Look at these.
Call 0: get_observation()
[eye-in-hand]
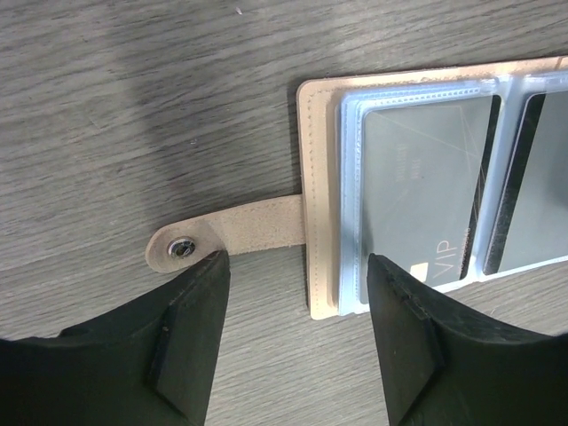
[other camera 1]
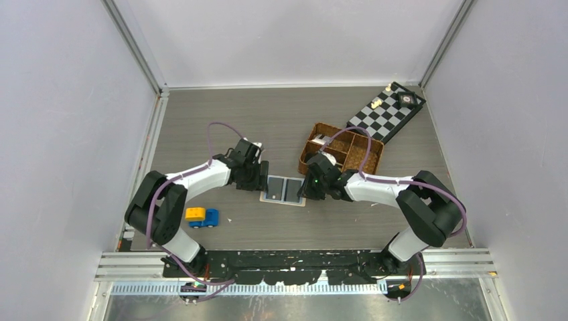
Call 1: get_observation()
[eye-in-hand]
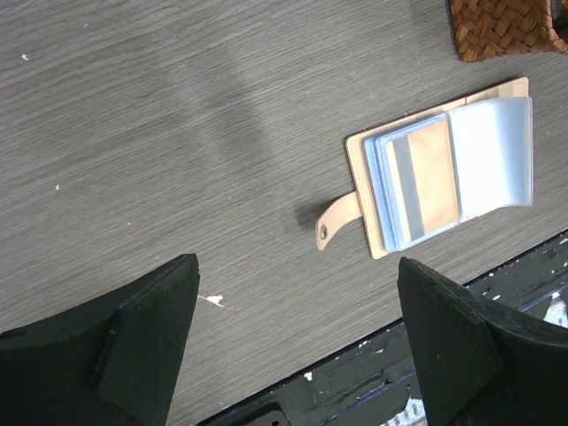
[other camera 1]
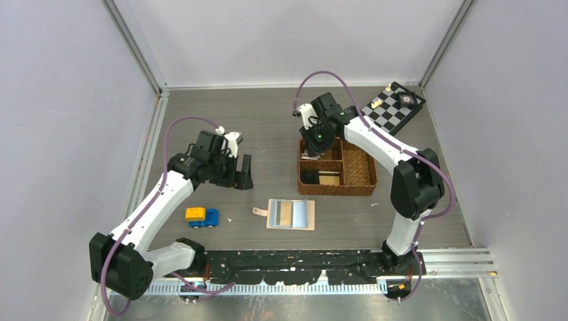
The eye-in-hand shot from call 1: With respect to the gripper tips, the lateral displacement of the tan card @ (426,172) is 9.8 centimeters right.
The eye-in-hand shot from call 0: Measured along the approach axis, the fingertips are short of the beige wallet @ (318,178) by 1.8 centimeters.
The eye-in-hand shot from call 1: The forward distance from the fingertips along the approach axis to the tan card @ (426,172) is 13.1 centimeters.
